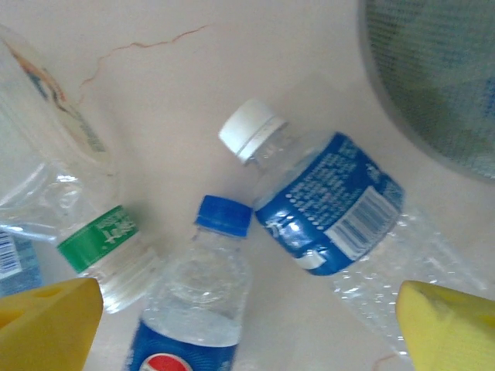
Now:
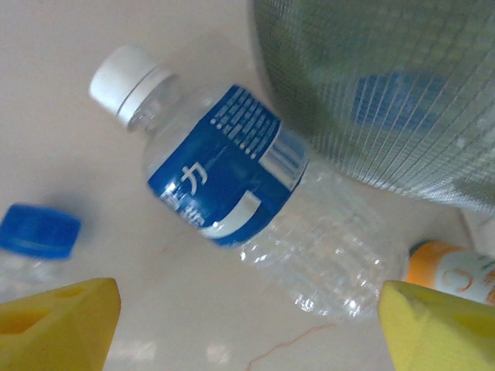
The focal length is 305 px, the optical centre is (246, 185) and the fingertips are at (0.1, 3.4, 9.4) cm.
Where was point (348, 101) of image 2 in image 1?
[479, 99]
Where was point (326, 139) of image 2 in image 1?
[449, 141]
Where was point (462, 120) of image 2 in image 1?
out of view
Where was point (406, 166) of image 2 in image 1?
out of view
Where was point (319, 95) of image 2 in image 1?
[445, 96]
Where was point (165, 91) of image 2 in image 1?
[278, 136]
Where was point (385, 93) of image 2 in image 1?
out of view
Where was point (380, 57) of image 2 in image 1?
out of view
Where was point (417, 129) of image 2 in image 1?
out of view
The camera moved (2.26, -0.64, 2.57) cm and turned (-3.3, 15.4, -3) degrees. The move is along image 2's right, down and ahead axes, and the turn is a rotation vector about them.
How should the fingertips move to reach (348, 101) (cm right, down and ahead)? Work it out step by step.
In image 1: (479, 99)
Lens distortion: small, but the parallax is too slight for a reliable depth
Depth by eye ≈ 11.7 cm
Right of the camera = (x − centre x) × depth / focal length = (348 − 246) × 11.7 / 305 = 3.9 cm
Down from the camera = (y − centre y) × depth / focal length = (101 − 185) × 11.7 / 305 = -3.2 cm
From the fingertips = (right, down, depth) − fingertips = (3.9, -3.2, 11.7) − (0.1, 3.4, 9.4) = (3.8, -6.6, 2.3) cm
Between the fingers? no
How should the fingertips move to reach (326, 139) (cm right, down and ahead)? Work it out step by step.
In image 1: (449, 141)
Lens distortion: small, but the parallax is too slight for a reliable depth
Depth by eye ≈ 15.4 cm
Right of the camera = (x − centre x) × depth / focal length = (326 − 246) × 15.4 / 305 = 4.0 cm
Down from the camera = (y − centre y) × depth / focal length = (139 − 185) × 15.4 / 305 = -2.3 cm
From the fingertips = (right, down, depth) − fingertips = (4.0, -2.3, 15.4) − (0.1, 3.4, 9.4) = (3.9, -5.7, 6.0) cm
Between the fingers? no
